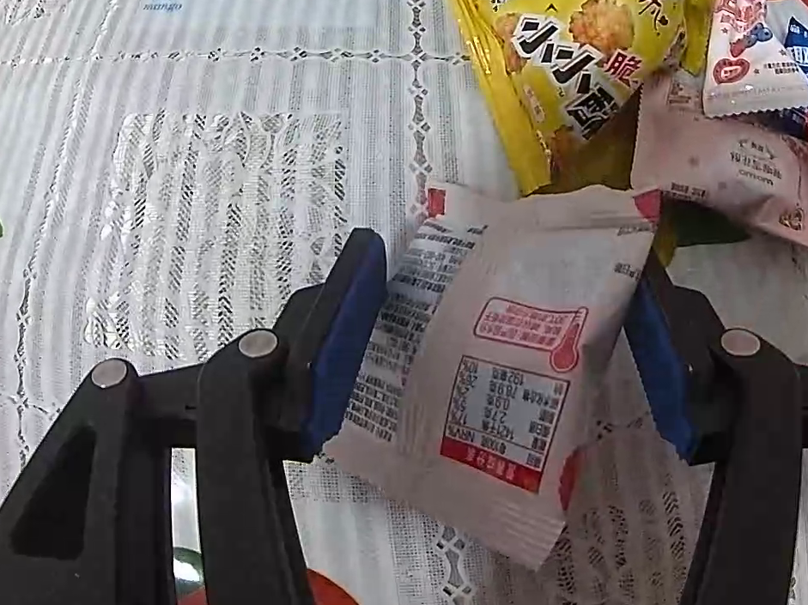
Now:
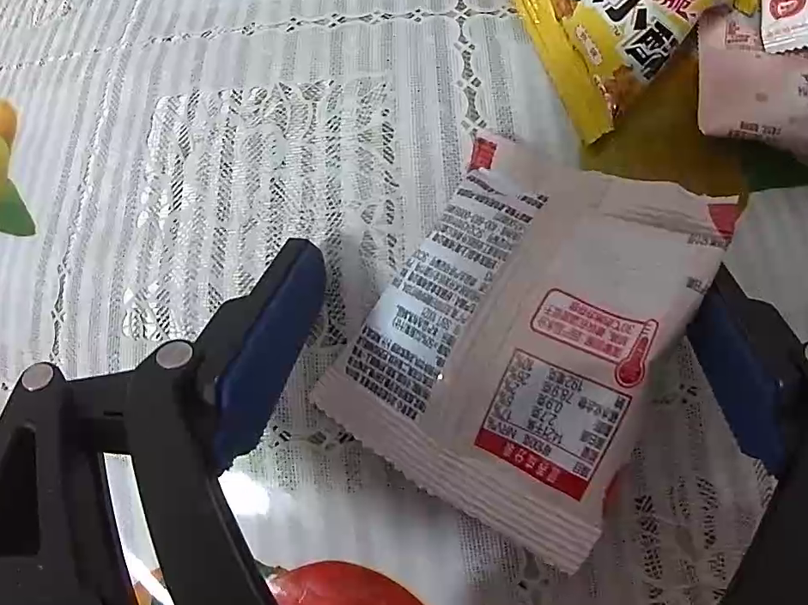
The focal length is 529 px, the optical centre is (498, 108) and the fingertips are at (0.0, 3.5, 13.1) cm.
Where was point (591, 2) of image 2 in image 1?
[539, 61]
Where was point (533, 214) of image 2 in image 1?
[476, 240]
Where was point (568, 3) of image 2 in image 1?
[518, 59]
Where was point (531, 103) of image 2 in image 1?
[475, 151]
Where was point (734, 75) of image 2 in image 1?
[670, 139]
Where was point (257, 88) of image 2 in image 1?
[219, 115]
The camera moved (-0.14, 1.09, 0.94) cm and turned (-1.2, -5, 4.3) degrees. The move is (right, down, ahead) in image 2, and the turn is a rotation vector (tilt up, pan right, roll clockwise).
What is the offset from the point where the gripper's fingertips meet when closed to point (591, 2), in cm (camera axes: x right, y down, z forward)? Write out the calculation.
In image 1: (539, 61)
Lens distortion: small
Corrected for the turn = (539, 61) rotated by (1.2, 5, -4.3) degrees = (582, 45)
Disparity in y = 45 − 2 = 43 px
Pixels from centre = 45 − 108 = -63 px
Depth = (focal length × move down − pixels from centre × move ahead) / disparity = (529 × 1.09 − (-63) × 0.94) / 43 = (576.61 − (-59.22)) / 43 = 635.83 / 43 = 14.8 cm
Right of the camera ≈ 2.7 cm
Down from the camera ≈ -3.1 cm
From the fingertips = (right, down, depth) − fingertips = (2.7, -3.1, 14.8) − (0.0, 3.5, 13.1) = (2.7, -6.6, 1.7) cm
Between the fingers? no
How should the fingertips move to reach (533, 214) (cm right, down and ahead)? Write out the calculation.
In image 1: (476, 240)
Lens distortion: too large to triangulate
Estimated depth ≈ 11.0 cm
Right of the camera = (x − centre x) × depth / focal length = (533 − 498) × 11.0 / 529 = 0.7 cm
Down from the camera = (y − centre y) × depth / focal length = (214 − 108) × 11.0 / 529 = 2.2 cm
From the fingertips = (right, down, depth) − fingertips = (0.7, 2.2, 11.0) − (0.0, 3.5, 13.1) = (0.7, -1.3, -2.1) cm
Between the fingers? maybe
